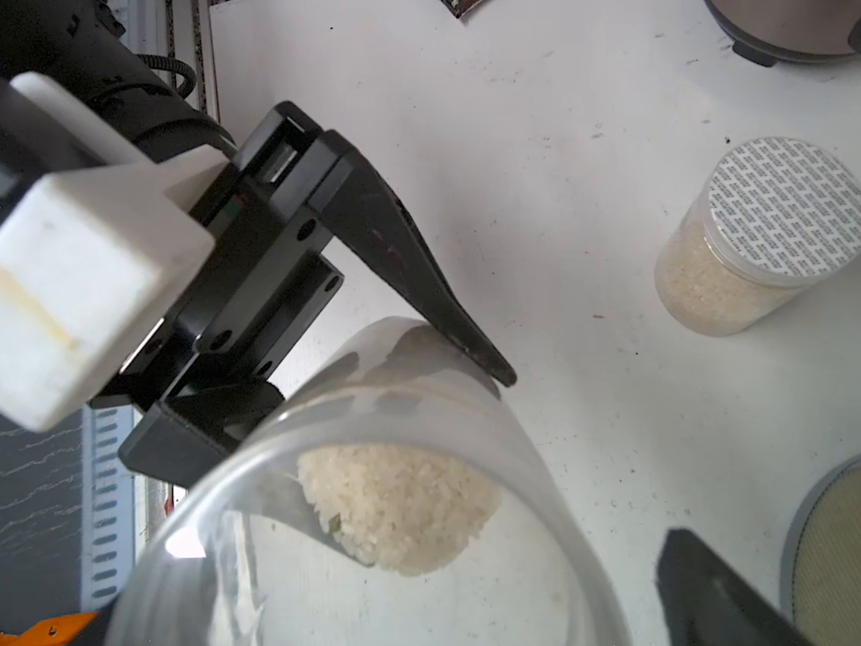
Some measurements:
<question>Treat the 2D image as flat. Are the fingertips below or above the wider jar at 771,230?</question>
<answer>Below.</answer>
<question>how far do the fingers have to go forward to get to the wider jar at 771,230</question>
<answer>About 7.8 inches.</answer>
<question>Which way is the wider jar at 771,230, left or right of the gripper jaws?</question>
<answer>Right.</answer>
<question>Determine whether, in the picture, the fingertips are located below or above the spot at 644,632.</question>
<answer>Above.</answer>
